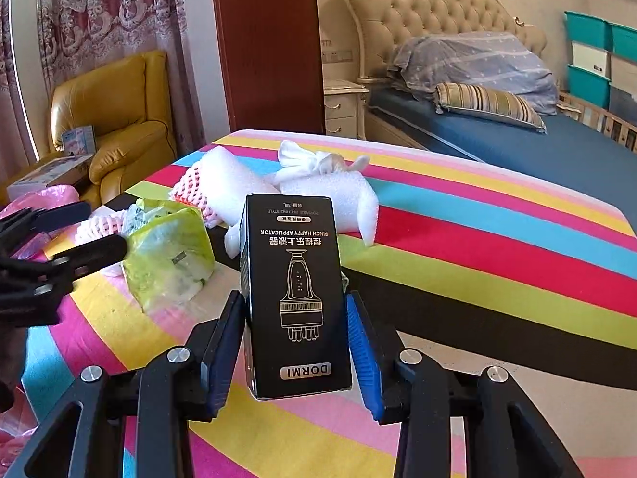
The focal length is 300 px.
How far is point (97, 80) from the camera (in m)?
1.232
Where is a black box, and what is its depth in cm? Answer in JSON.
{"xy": [296, 338], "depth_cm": 10.5}
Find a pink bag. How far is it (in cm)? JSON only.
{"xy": [44, 197], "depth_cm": 45.6}
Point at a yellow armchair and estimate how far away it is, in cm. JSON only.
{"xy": [122, 98], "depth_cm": 128.9}
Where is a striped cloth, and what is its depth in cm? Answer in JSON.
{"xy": [488, 264], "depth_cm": 22.6}
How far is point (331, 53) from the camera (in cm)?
169.7
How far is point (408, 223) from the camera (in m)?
0.289
